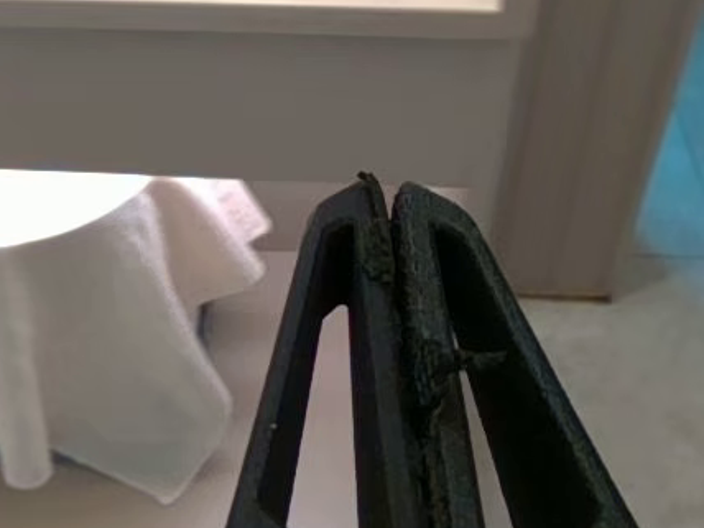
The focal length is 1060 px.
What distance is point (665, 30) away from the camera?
125.6cm

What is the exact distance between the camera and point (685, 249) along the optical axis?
1.638 m

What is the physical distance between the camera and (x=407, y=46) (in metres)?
0.469

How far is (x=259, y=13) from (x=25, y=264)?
1.042 ft

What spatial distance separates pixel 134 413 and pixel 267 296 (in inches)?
8.02

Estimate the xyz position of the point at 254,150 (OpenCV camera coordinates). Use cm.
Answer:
(-4.7, -5.4, 51.2)

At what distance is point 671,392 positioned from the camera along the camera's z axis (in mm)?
1458

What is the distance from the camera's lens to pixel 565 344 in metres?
1.498

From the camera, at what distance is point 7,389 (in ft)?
2.402

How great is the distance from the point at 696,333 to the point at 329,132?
1.147 metres

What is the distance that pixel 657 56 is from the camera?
1281 mm

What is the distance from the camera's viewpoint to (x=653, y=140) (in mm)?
1360

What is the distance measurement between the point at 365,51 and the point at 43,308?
0.347m

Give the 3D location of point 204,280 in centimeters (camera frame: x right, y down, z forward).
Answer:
(-11.1, 1.2, 79.8)

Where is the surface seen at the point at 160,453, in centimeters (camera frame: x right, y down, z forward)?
(-14.9, 14.6, 82.4)

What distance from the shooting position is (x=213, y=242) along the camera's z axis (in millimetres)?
791
